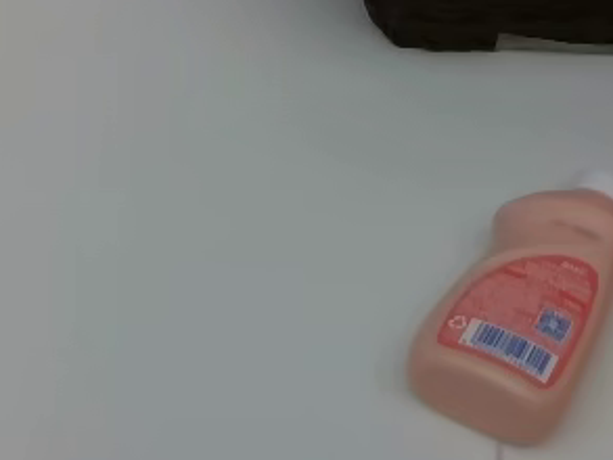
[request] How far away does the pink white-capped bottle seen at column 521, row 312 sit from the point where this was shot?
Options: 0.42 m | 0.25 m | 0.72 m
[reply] 0.42 m
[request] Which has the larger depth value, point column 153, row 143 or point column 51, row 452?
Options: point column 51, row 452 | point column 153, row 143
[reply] point column 153, row 143
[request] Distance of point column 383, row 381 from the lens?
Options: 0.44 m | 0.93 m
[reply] 0.44 m
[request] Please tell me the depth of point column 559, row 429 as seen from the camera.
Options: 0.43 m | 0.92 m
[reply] 0.43 m
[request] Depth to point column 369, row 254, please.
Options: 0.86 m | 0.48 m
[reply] 0.48 m
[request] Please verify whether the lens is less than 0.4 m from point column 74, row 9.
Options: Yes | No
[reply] No
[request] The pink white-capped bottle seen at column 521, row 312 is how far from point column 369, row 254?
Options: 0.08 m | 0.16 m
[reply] 0.08 m
